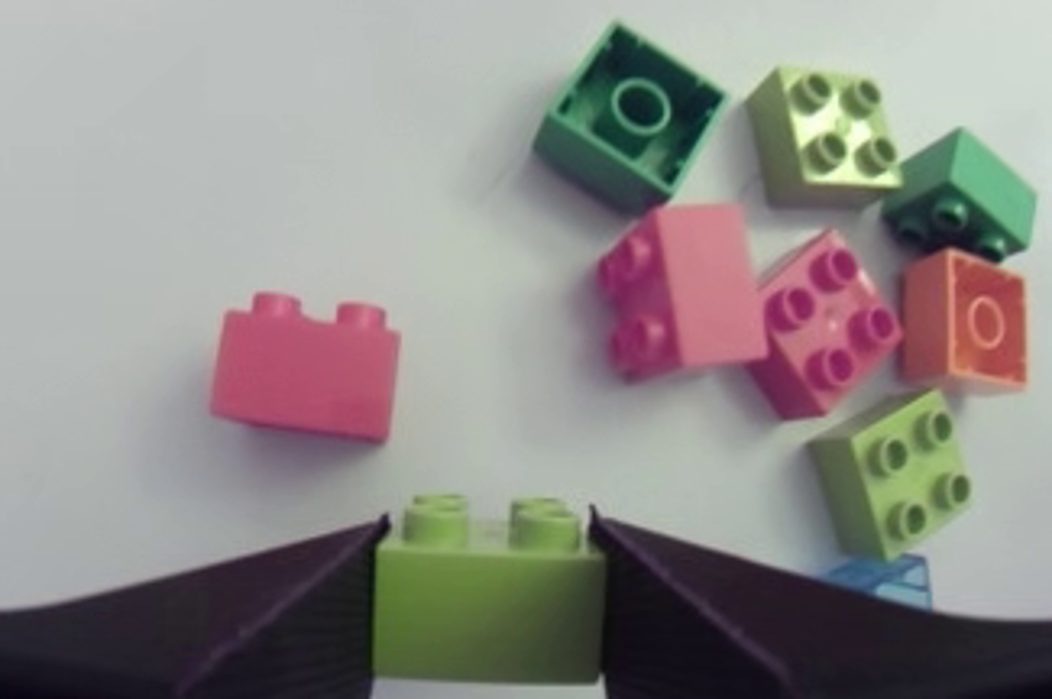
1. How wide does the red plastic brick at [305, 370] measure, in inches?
approx. 0.8 in
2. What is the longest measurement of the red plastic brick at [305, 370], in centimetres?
approx. 3.1 cm
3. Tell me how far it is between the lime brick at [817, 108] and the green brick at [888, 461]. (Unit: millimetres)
approx. 84 mm
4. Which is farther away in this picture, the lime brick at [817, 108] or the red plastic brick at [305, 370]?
the lime brick
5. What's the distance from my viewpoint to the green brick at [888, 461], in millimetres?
approx. 147 mm
